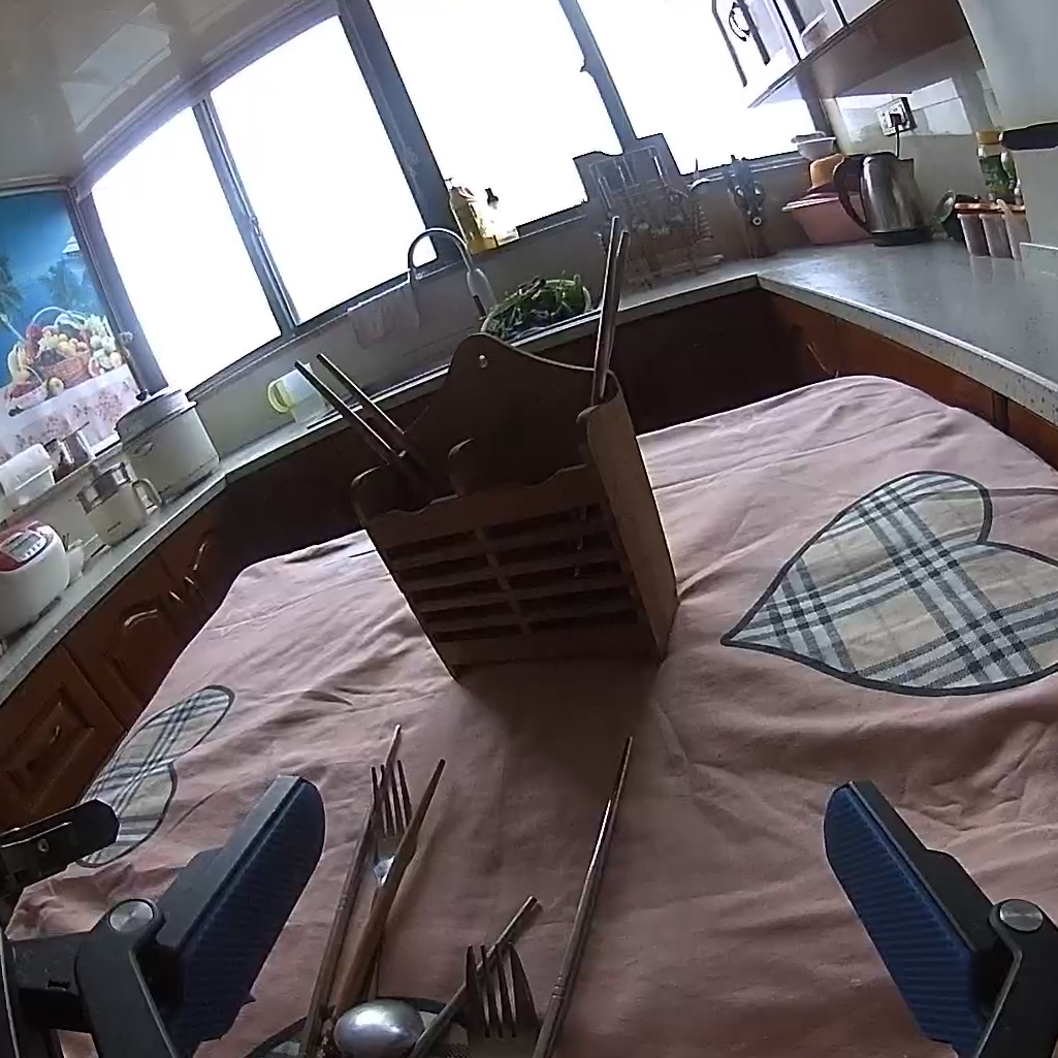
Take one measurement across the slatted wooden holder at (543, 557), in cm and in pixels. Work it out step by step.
True span: about 18.9 cm
Opposite edges: (458, 347), (551, 658)
Apparent span = sqrt((551 - 458)^2 + (658 - 347)^2) = 325 px
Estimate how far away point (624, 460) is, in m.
0.32
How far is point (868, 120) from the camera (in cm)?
126.6
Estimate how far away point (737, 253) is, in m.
1.52
